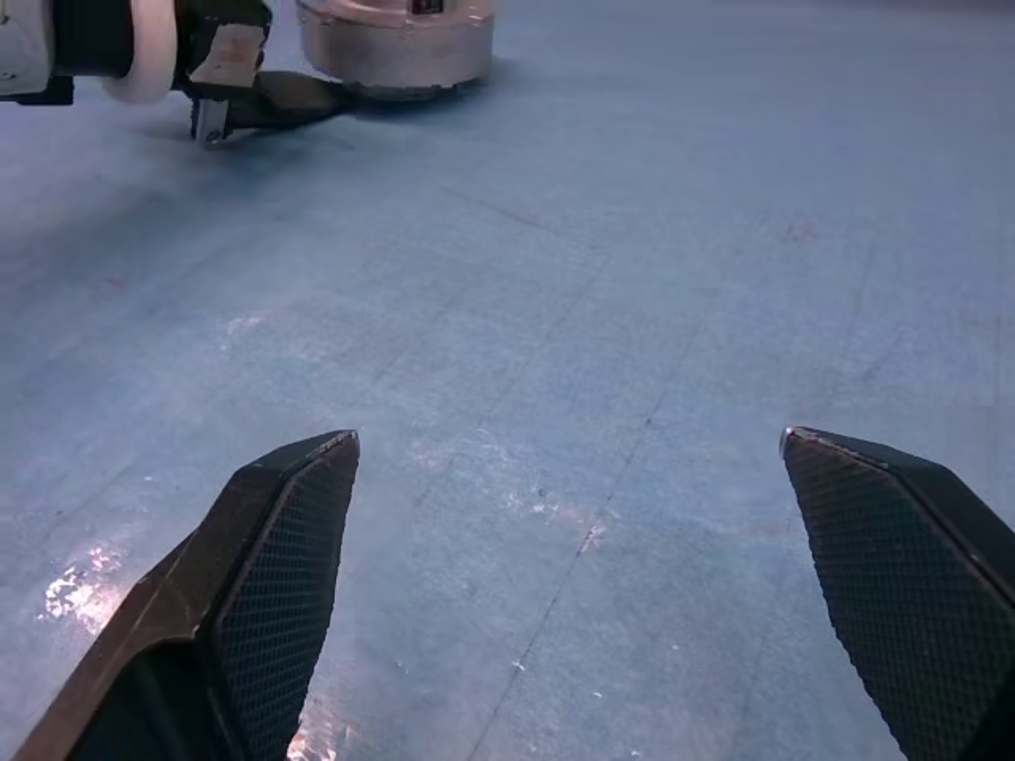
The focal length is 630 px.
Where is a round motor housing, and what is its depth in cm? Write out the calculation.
Position in the image: (392, 48)
Opposite edges: (305, 49), (490, 49)
Span in the image = 490 − 305 = 185 px
True span ≈ 9.3 cm
Depth = focal length × true span ÷ span in the image = 630 × 9.3 ÷ 185 = 31.7 cm
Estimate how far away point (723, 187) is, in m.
0.256
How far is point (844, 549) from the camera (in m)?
0.085
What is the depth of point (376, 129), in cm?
31.0
